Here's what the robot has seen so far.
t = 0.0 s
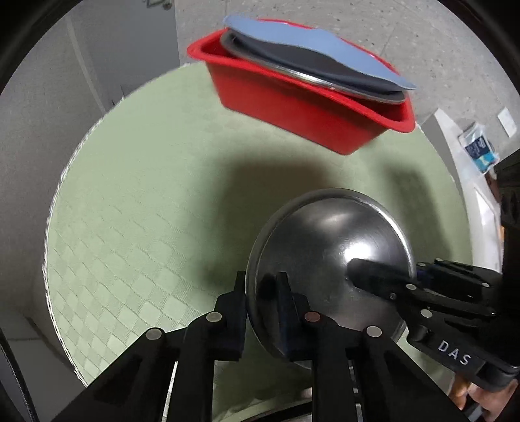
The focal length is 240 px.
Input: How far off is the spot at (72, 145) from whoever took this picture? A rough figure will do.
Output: From where the picture was taken, the spot at (72, 145) is about 1.05m away.
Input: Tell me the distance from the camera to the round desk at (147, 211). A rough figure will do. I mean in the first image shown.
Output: The z-distance from the camera to the round desk at (147, 211) is 0.24m.
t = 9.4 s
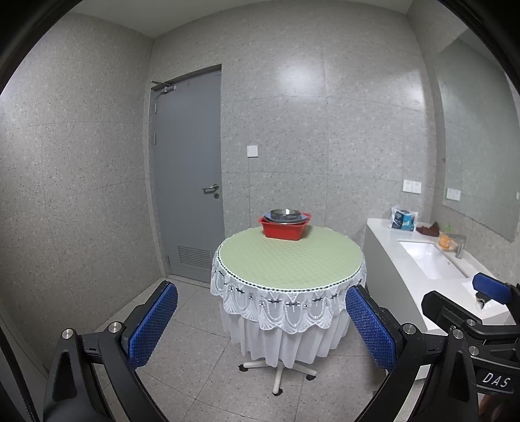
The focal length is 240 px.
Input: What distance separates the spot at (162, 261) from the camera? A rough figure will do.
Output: The distance between the lens and the spot at (162, 261) is 2.16m.
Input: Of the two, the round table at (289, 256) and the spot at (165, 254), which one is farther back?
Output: As for the round table at (289, 256) and the spot at (165, 254), the farther away is the spot at (165, 254).
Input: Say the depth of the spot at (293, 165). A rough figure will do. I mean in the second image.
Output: Measured from the camera, the spot at (293, 165) is 1.54m away.
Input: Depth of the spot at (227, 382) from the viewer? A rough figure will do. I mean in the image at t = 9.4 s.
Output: In camera coordinates, the spot at (227, 382) has a depth of 1.14m.
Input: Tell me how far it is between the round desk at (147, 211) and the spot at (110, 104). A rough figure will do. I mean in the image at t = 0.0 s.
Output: The real-world distance between the round desk at (147, 211) and the spot at (110, 104) is approximately 1.30m.
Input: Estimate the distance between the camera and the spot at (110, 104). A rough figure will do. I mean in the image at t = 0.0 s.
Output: Relative to the camera, the spot at (110, 104) sits at a depth of 1.01m.
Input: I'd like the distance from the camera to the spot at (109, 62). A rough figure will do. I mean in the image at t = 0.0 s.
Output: The z-distance from the camera to the spot at (109, 62) is 0.69m.
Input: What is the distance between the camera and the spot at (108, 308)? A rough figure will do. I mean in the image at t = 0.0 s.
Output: The depth of the spot at (108, 308) is 0.20m.
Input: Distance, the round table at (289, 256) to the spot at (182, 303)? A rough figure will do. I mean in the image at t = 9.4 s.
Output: A straight line from the round table at (289, 256) to the spot at (182, 303) would be 1.38m long.
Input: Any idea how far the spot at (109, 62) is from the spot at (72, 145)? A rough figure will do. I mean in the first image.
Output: The estimated distance from the spot at (72, 145) to the spot at (109, 62) is 0.67m.
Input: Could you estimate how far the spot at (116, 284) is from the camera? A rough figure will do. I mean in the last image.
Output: The spot at (116, 284) lies at roughly 1.64m from the camera.
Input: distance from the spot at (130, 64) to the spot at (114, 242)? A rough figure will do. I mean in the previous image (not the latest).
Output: Measured in 3D, the distance from the spot at (130, 64) to the spot at (114, 242) is 0.99m.
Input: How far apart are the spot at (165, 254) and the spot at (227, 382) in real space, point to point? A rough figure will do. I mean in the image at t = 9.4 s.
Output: Taking depth into account, the spot at (165, 254) and the spot at (227, 382) are 1.43m apart.
